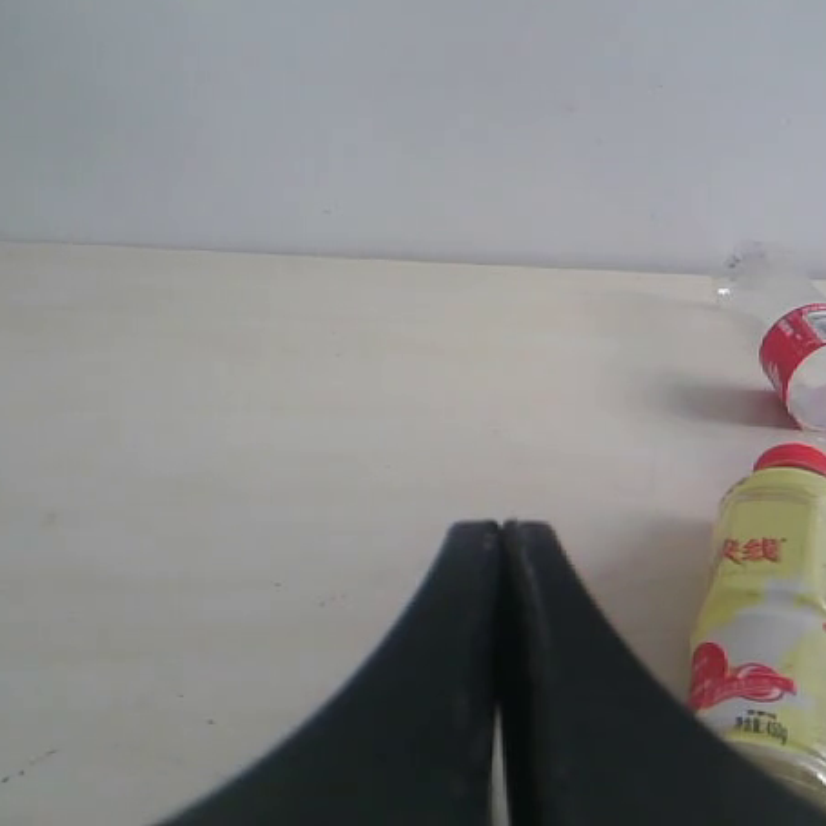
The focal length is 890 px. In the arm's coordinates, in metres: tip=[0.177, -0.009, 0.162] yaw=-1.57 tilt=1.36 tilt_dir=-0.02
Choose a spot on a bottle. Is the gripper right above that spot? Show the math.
Bottle: at (783, 621)
Where the gripper would land: below the picture
Error right in the picture ≈ 0.109 m
Error up in the picture ≈ 0.128 m
Picture right, in the arm's axes = (cos(yaw), sin(yaw)) = (cos(-1.57), sin(-1.57)) = (0.001, -1.000)
Picture up, in the arm's axes = (-sin(yaw), cos(yaw)) = (1.000, 0.001)
Move = error right × picture right + error up × picture up = 0.109 × (0.001, -1.000) + 0.128 × (1.000, 0.001) = (0.128, -0.109) m
Target = tip + move = (0.177, -0.009) + (0.128, -0.109) = (0.305, -0.118) m
Distance to move = √(0.128² + (-0.109)²) = 0.168 m
Lined up (within 0.02 m)? 0.168 ≥ 0.02, so no
